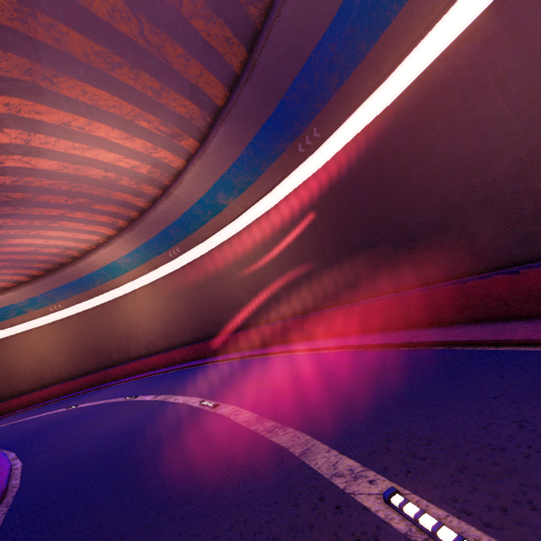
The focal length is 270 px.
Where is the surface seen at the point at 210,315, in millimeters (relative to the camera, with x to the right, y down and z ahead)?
(-4592, 3485, 20844)

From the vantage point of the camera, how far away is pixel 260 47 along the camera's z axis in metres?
9.54

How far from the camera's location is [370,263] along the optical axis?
442 inches

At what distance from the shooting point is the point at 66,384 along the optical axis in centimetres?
2689

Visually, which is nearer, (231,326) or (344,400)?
(344,400)

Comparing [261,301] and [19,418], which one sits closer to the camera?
[261,301]

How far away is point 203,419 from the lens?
7.39 meters

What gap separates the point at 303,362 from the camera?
33.7 ft

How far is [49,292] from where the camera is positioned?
26844mm

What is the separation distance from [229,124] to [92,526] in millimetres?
13633

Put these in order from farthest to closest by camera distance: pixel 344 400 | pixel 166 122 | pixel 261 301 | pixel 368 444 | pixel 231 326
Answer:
pixel 231 326
pixel 261 301
pixel 166 122
pixel 344 400
pixel 368 444

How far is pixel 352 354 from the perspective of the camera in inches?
360

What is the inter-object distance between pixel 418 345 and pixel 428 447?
15.7ft

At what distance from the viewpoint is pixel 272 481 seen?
12.7 feet

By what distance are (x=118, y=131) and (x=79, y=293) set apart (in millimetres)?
20908

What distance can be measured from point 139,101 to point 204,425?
1241 cm

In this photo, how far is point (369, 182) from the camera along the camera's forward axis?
10547mm

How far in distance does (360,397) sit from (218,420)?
368cm

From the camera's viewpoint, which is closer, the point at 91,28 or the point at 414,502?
the point at 414,502

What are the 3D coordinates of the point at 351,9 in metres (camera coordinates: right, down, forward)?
(2.47, -7.98, 8.28)

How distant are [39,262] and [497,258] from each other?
100ft

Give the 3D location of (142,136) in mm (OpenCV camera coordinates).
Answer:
(-6210, -6497, 13117)

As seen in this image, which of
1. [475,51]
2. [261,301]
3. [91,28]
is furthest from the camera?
[261,301]
